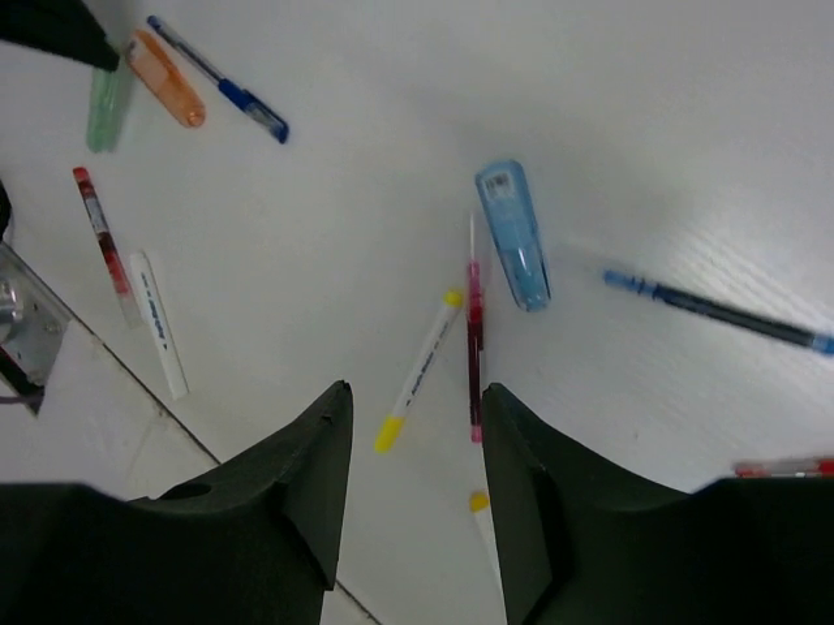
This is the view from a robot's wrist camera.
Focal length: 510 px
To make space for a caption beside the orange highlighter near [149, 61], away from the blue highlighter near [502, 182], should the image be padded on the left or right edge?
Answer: left
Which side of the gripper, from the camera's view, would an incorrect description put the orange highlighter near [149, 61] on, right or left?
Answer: right
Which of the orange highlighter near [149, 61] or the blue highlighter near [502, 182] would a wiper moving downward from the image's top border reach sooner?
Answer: the orange highlighter
